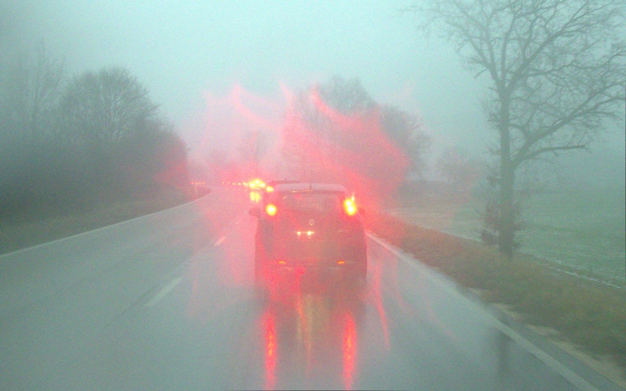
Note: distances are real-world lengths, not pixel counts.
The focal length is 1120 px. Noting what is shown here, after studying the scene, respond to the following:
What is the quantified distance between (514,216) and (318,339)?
17650mm

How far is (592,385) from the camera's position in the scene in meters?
8.54

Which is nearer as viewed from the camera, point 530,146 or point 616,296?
point 616,296

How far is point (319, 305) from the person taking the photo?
15.5 metres

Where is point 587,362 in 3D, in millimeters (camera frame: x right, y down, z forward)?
(2382, 1462, 9623)

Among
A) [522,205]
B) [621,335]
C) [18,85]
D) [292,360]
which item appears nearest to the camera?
[621,335]

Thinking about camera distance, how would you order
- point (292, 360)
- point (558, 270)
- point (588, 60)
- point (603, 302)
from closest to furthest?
point (603, 302), point (292, 360), point (558, 270), point (588, 60)

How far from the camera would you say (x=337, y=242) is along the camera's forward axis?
15.5 meters

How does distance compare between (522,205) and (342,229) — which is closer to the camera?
(342,229)

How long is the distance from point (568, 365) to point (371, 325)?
6.27 metres

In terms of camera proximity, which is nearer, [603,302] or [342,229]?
[603,302]

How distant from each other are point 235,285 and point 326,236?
1.44 meters

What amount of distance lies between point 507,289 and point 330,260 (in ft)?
8.08

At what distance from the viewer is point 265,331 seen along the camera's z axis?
1552cm

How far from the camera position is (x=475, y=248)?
2110cm

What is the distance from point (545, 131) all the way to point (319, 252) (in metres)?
18.6

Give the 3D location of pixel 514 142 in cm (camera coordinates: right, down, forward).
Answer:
(578, -138, 3173)

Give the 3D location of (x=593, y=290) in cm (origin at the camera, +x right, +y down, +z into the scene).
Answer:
(327, 113, 1292)

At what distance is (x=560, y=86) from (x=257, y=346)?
16.8 meters

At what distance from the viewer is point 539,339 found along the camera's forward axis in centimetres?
1121

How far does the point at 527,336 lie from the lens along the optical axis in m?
11.5

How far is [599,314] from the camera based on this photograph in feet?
38.6

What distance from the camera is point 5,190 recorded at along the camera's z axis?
130 ft
